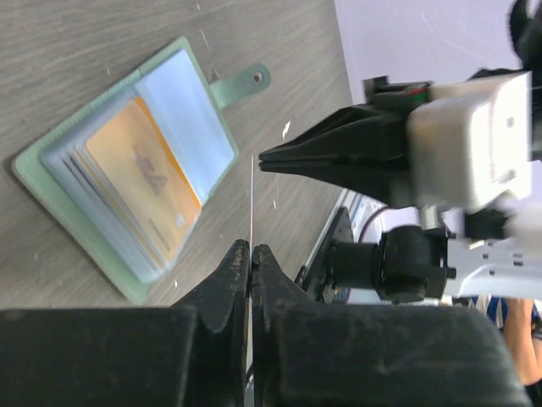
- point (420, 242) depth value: 43 centimetres.
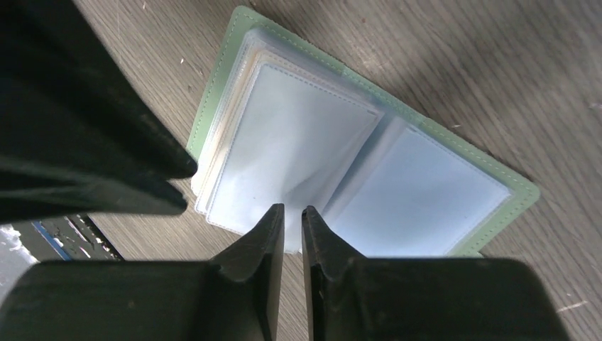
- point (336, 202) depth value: 16 centimetres.
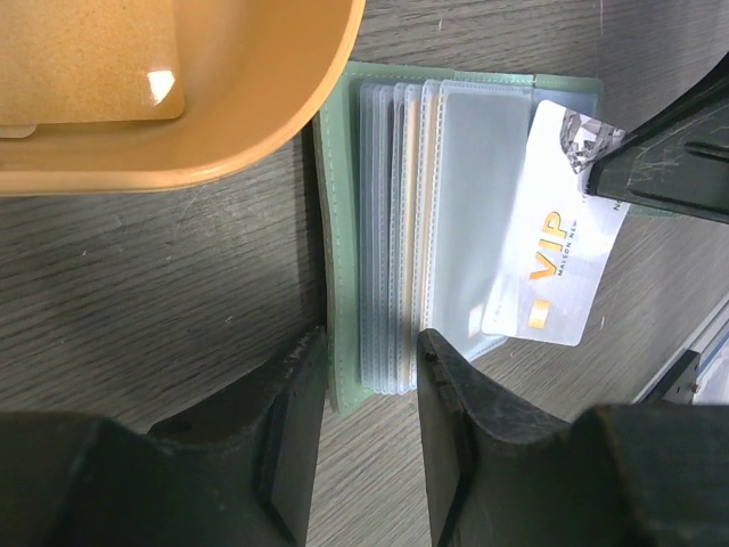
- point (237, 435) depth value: 7 centimetres.
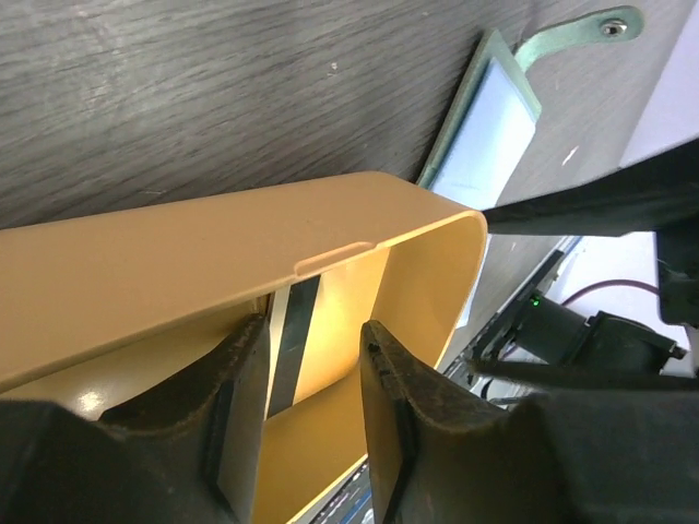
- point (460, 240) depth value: 16 centimetres.
